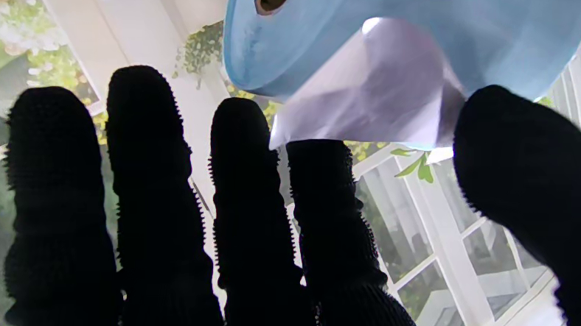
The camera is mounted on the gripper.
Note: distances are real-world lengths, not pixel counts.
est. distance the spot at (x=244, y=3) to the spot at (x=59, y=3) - 38 cm
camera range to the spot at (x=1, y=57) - 38 cm
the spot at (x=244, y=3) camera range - 12 cm
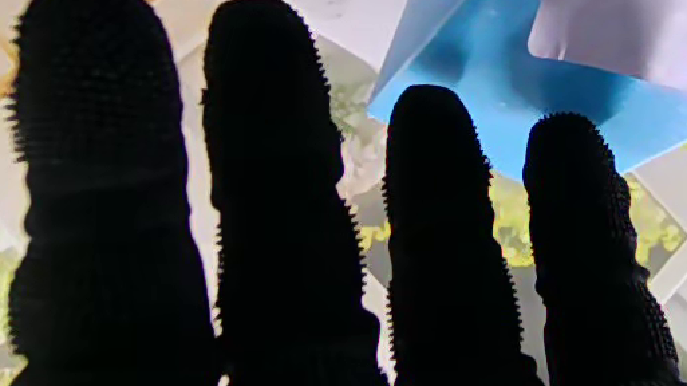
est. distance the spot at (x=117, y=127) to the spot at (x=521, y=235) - 41 cm
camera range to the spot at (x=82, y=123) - 9 cm
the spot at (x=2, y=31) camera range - 45 cm
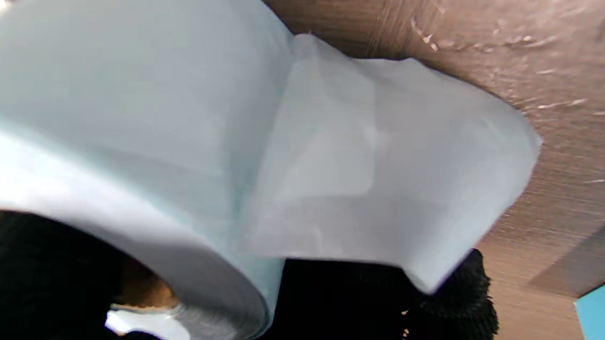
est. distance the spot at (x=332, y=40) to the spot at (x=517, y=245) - 11 cm
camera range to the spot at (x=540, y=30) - 7 cm
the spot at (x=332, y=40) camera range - 8 cm
